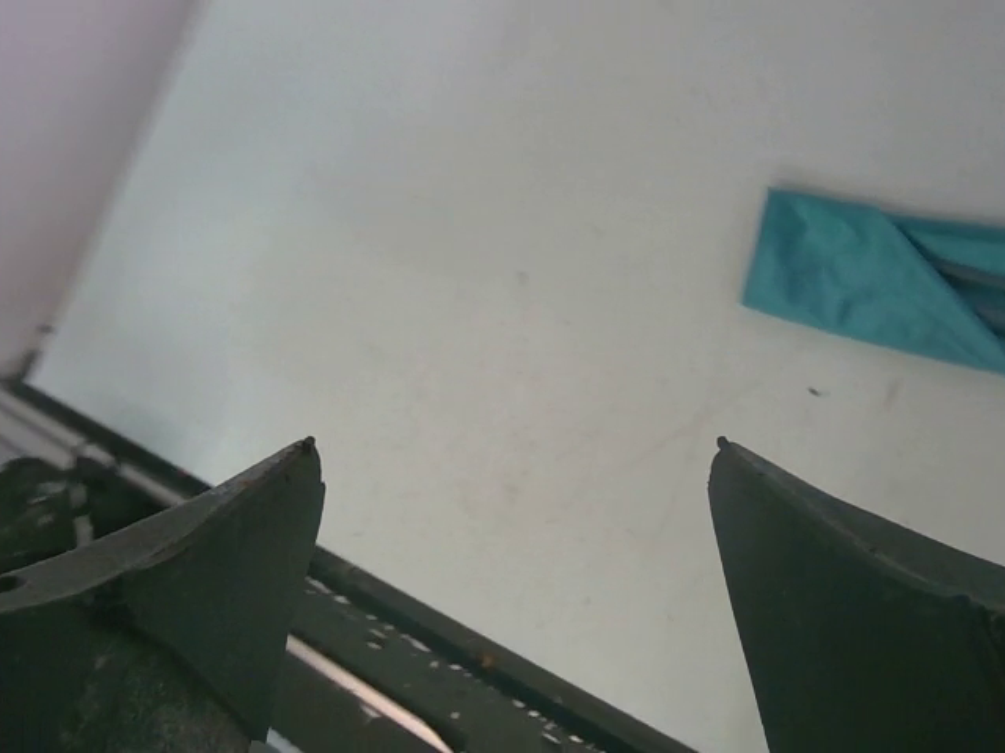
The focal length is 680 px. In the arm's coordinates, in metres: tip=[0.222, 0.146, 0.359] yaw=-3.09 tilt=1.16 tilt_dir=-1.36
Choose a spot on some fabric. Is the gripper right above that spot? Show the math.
Fabric: at (842, 275)
Spot straight below the gripper: (693, 514)
Gap right in the image ≈ 0.109 m
Gap up in the image ≈ 0.156 m
Image right, in the arm's axes = (cos(yaw), sin(yaw)) = (cos(-3.09), sin(-3.09)) = (-0.999, -0.052)
Image up, in the arm's axes = (-sin(yaw), cos(yaw)) = (0.052, -0.999)
Move = gap right × image right + gap up × image up = 0.109 × (-0.999, -0.052) + 0.156 × (0.052, -0.999) = (-0.101, -0.162) m
New position = tip + move = (0.222, 0.146) + (-0.101, -0.162) = (0.121, -0.016) m
Distance to move = √((-0.101)² + (-0.162)²) = 0.191 m
Lined up (within 0.02 m)? 0.191 ≥ 0.02, so no
